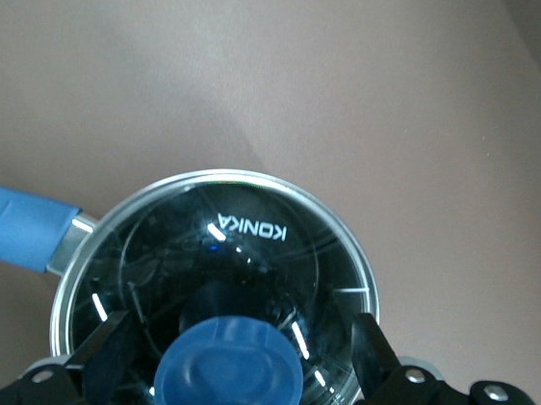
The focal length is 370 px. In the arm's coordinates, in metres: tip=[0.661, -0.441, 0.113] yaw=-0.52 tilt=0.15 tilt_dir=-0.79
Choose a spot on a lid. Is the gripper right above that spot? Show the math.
Lid: at (205, 245)
Spot straight below the gripper: (244, 319)
Offset right in the picture ~ -0.016 m
Offset up in the picture ~ 0.021 m
Picture right, in the arm's axes = (cos(yaw), sin(yaw)) = (cos(-0.52), sin(-0.52)) = (0.868, -0.497)
Picture up, in the arm's axes = (-sin(yaw), cos(yaw)) = (0.497, 0.868)
Move = offset right * picture right + offset up * picture up = -0.016 * (0.868, -0.497) + 0.021 * (0.497, 0.868) = (-0.003, 0.026) m
New position = tip + move = (0.661, -0.441) + (-0.003, 0.026) = (0.658, -0.415) m
Distance to move = sqrt((-0.003)**2 + 0.026**2) = 0.026 m
Lined up (within 0.02 m)? 0.026 >= 0.02, so no
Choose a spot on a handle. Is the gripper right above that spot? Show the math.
Handle: at (11, 226)
Spot straight below the gripper: (244, 319)
Offset right in the picture ~ -0.110 m
Offset up in the picture ~ 0.039 m
Picture right, in the arm's axes = (cos(yaw), sin(yaw)) = (cos(-0.52), sin(-0.52)) = (0.868, -0.497)
Picture up, in the arm's axes = (-sin(yaw), cos(yaw)) = (0.497, 0.868)
Move = offset right * picture right + offset up * picture up = -0.110 * (0.868, -0.497) + 0.039 * (0.497, 0.868) = (-0.076, 0.089) m
New position = tip + move = (0.661, -0.441) + (-0.076, 0.089) = (0.585, -0.352) m
Distance to move = sqrt((-0.076)**2 + 0.089**2) = 0.117 m
Lined up (within 0.02 m)? 0.117 >= 0.02, so no
